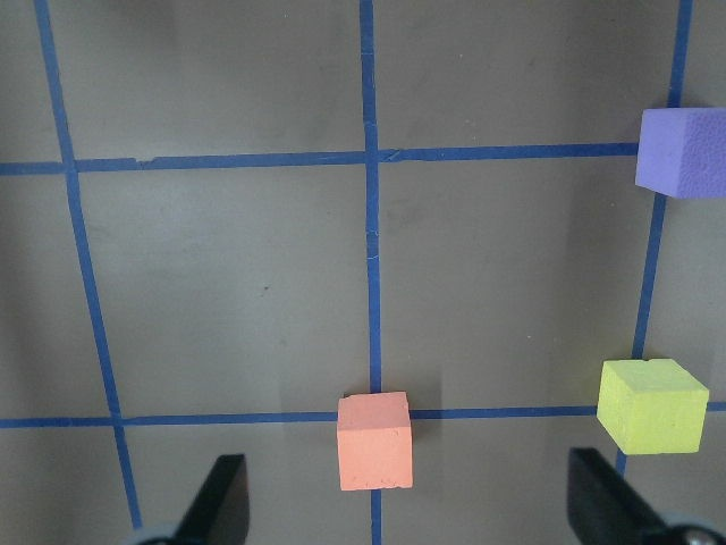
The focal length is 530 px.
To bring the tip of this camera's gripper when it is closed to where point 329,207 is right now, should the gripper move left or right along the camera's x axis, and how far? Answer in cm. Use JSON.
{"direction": "left", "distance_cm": 4.1}

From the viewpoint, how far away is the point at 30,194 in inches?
17.14

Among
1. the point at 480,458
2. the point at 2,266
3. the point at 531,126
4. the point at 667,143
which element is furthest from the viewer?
the point at 480,458

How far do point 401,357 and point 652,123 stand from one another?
0.910ft

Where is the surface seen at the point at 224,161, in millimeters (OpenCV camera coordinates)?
(-114, -89, 426)

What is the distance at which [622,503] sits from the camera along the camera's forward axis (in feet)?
0.38

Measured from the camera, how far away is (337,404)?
49.4cm

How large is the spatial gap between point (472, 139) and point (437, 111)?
3.6cm

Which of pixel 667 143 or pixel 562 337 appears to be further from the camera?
pixel 562 337

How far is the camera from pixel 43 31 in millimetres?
397

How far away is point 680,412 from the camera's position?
427mm

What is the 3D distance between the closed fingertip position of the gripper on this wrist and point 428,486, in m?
0.40

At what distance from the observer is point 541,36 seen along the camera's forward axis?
0.40m

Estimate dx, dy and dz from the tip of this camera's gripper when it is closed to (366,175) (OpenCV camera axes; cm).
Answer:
(-1.0, -13.7, 26.9)

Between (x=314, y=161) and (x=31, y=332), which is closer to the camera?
(x=314, y=161)

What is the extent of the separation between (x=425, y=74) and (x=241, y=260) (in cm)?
21.4

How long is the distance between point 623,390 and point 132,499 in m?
0.48

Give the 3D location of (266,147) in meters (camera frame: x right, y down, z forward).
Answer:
(-0.080, -0.100, 0.423)

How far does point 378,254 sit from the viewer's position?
450 millimetres

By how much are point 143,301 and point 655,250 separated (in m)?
0.44

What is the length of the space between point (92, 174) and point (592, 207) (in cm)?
41.2

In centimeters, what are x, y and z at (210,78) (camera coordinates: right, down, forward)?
(-12.0, -14.9, 40.7)

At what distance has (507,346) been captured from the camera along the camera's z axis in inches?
18.72

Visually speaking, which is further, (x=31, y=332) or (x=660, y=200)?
(x=31, y=332)

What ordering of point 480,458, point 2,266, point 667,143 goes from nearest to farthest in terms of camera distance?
point 667,143 → point 2,266 → point 480,458

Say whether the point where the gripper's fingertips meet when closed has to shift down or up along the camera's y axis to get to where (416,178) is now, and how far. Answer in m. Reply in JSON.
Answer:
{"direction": "up", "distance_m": 0.134}

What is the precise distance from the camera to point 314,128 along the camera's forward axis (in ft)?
1.37
